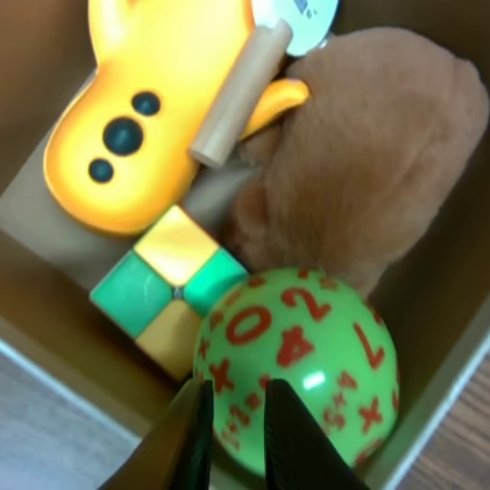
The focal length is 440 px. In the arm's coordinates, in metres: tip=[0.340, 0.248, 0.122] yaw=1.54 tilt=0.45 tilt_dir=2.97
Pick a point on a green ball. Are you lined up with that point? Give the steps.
Green ball: pixel (293, 328)
Spot straight below the gripper: (223, 374)
Offset right in the image: about 0.019 m
Offset up in the image: about 0.013 m
Image right, in the arm's axes = (cos(yaw), sin(yaw)) = (cos(1.54), sin(1.54)) = (0.031, 1.000)
Image up, in the arm's axes = (-sin(yaw), cos(yaw)) = (-1.000, 0.031)
Move = offset right * image right + offset up * image up = 0.019 * (0.031, 1.000) + 0.013 * (-1.000, 0.031) = (-0.012, 0.019) m
Goal = tip + move = (0.340, 0.248) + (-0.012, 0.019) = (0.328, 0.267) m
Length of the move = sqrt((-0.012)^2 + 0.019^2) = 0.022 m
Lined up (within 0.02 m)? 0.022 >= 0.02, so no
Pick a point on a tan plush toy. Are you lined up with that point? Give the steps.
Tan plush toy: pixel (362, 158)
Spot straight below the gripper: (223, 374)
Offset right in the image: about 0.045 m
Offset up in the image: about 0.062 m
Image right, in the arm's axes = (cos(yaw), sin(yaw)) = (cos(1.54), sin(1.54)) = (0.031, 1.000)
Image up, in the arm's axes = (-sin(yaw), cos(yaw)) = (-1.000, 0.031)
Move = offset right * image right + offset up * image up = 0.045 * (0.031, 1.000) + 0.062 * (-1.000, 0.031) = (-0.061, 0.047) m
Goal = tip + move = (0.340, 0.248) + (-0.061, 0.047) = (0.279, 0.295) m
Length of the move = sqrt((-0.061)^2 + 0.047^2) = 0.077 m
Lined up (within 0.02 m)? 0.077 >= 0.02, so no
